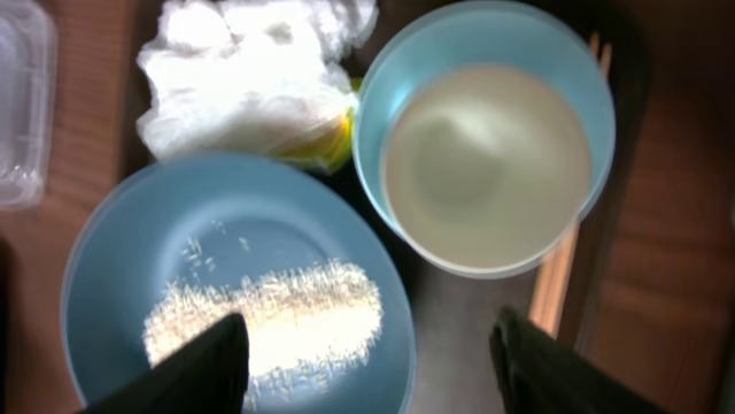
| forward gap from the fingertips along the approach axis to the light blue bowl at pixel (473, 32) | 11.9 centimeters |
| EE-frame vertical error the light blue bowl at pixel (473, 32) | 7.2 centimeters up |
| the light blue bowl at pixel (473, 32) left or right of hand | Right |
